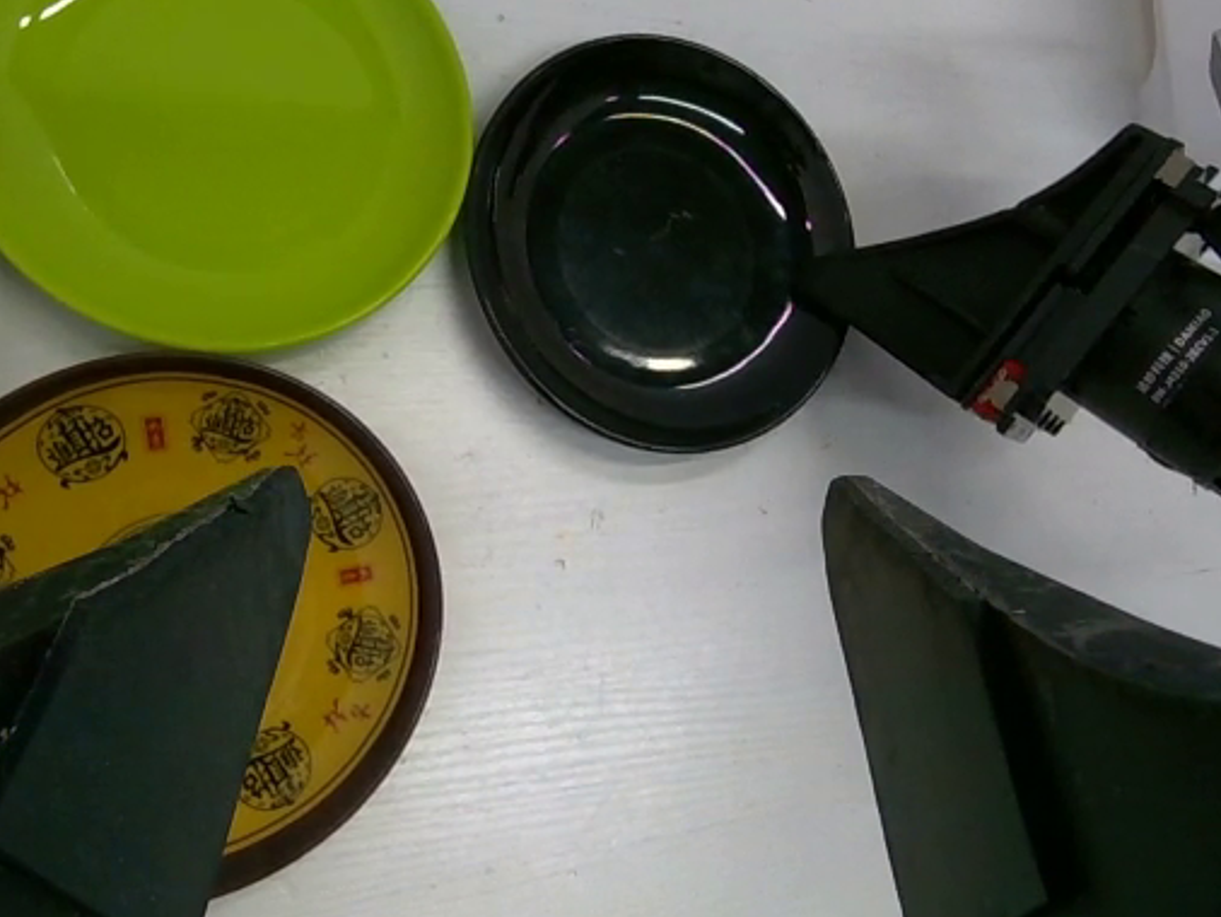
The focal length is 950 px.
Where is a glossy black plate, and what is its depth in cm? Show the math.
Pixel: (652, 196)
Edge pixels: (510, 94), (809, 393)
Size in the image = √((809 − 510)² + (393 − 94)²) = 423 px
Actual size ≈ 14.8 cm
Depth = focal length × actual size / size in the image = 950 × 14.8 / 423 = 33.2 cm
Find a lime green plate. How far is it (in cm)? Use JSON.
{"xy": [208, 119], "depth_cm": 29.2}
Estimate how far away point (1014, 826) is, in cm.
8.1
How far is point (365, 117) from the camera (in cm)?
30.9
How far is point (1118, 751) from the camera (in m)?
0.07
